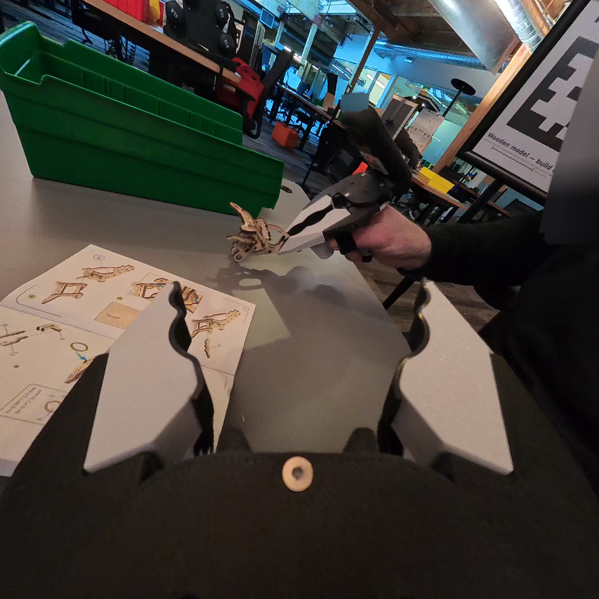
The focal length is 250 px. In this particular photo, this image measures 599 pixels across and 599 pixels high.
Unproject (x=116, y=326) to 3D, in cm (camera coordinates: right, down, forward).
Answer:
(-13.8, 2.1, 18.9)

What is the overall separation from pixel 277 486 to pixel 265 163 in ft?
1.226

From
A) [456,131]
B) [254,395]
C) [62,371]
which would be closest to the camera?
[62,371]

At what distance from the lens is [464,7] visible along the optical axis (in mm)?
3343

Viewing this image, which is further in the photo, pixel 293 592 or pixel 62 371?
pixel 62 371

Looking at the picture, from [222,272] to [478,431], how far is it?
10.67 inches

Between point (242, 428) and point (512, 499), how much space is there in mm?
162

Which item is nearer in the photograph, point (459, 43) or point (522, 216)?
point (522, 216)

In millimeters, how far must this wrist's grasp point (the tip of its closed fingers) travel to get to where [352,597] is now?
130

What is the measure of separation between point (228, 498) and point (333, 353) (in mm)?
234

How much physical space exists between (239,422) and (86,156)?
31.6 centimetres

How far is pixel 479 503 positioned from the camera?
4.8 centimetres

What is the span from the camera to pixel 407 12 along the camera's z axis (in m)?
4.809

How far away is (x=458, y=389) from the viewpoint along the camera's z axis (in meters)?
0.070

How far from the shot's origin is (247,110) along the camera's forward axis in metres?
2.045

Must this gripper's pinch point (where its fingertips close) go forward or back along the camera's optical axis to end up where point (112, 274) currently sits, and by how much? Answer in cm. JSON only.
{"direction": "forward", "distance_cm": 7.1}

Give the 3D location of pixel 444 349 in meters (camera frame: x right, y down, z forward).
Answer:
(0.048, 0.016, 0.083)

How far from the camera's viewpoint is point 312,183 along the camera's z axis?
3.529m

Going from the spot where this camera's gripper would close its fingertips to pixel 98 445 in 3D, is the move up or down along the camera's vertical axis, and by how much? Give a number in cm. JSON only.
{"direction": "down", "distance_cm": 4.9}

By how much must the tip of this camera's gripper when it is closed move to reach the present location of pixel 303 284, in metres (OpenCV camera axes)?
(0.005, -0.005, 0.191)

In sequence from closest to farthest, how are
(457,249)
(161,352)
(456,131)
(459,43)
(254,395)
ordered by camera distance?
(161,352) < (254,395) < (457,249) < (456,131) < (459,43)

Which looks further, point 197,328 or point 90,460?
point 197,328

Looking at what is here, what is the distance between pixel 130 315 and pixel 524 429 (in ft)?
0.778

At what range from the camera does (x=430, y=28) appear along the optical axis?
494.0 centimetres

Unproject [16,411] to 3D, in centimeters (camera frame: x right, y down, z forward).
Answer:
(-13.8, 5.5, 12.3)

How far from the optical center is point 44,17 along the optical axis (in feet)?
11.772

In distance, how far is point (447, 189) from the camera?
2.492m
